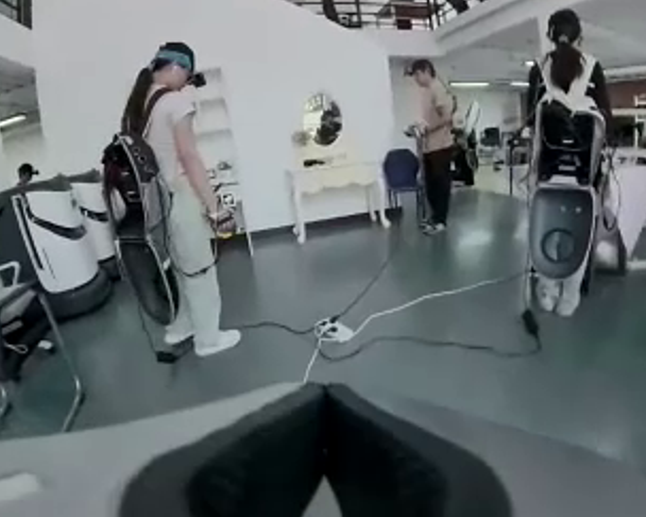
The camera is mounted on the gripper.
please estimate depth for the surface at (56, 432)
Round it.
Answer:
44 inches
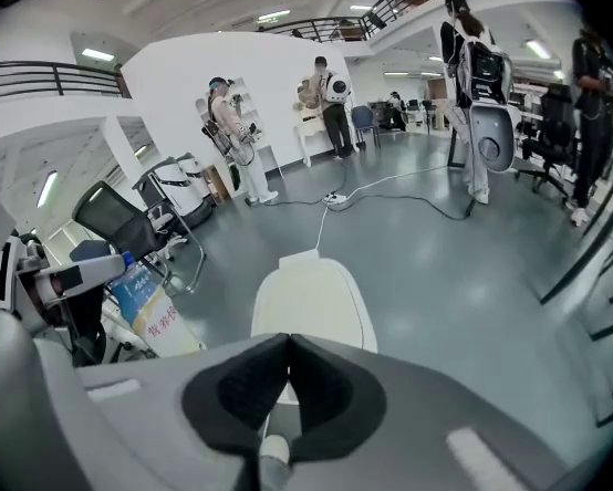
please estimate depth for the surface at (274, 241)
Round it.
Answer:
50 inches
